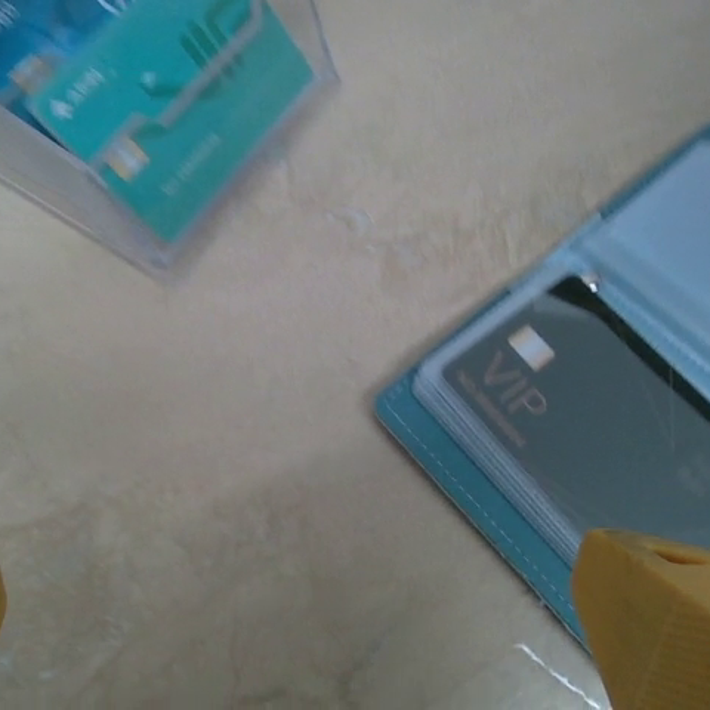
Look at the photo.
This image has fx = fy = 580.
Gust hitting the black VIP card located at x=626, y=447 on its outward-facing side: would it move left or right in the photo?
left
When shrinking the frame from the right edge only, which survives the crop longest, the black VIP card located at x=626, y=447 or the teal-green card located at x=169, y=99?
the teal-green card
